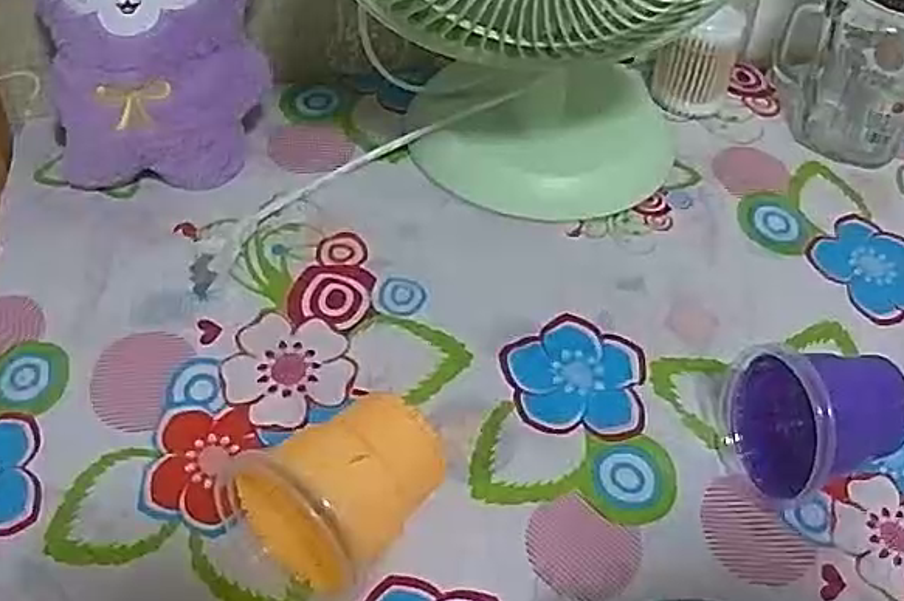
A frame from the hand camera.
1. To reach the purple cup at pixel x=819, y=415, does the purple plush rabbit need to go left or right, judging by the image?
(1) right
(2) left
(1) right
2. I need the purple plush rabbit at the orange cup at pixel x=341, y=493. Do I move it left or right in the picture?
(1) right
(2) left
(1) right
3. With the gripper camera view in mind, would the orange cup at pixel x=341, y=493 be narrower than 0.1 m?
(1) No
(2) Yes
(2) Yes
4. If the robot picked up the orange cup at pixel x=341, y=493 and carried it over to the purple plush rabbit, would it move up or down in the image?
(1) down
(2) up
(2) up
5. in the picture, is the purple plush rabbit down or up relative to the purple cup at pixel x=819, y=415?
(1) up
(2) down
(1) up
